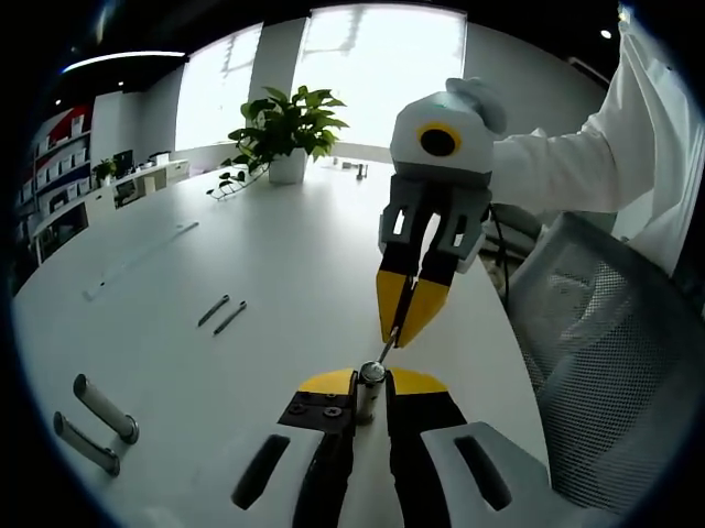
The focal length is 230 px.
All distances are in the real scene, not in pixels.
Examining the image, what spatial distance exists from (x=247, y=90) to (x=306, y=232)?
310.4 centimetres

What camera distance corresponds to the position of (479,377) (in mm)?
182

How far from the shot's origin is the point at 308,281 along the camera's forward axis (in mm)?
280

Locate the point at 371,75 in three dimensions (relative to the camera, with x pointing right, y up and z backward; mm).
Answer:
(43, 1977, -1779)

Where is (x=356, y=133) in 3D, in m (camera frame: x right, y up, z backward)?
(-0.117, 1.405, -2.140)

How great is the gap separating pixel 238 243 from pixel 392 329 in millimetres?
309

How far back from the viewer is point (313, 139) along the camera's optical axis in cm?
62.7

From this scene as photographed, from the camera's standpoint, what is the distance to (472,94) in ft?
0.386

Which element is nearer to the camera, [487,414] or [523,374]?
[487,414]

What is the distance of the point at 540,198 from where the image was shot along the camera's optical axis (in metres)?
0.202

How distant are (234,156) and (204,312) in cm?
320.3

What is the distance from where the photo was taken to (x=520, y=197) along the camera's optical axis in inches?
8.09

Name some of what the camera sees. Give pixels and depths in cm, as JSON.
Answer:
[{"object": "leafy plant", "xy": [288, 116], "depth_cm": 61.9}, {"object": "pot", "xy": [288, 168], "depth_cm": 69.2}]

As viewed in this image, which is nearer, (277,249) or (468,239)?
(468,239)

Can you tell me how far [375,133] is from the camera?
2110 mm

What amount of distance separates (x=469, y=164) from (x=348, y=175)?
3.087 ft

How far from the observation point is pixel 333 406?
0.076 m

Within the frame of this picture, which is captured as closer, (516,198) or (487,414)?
(487,414)
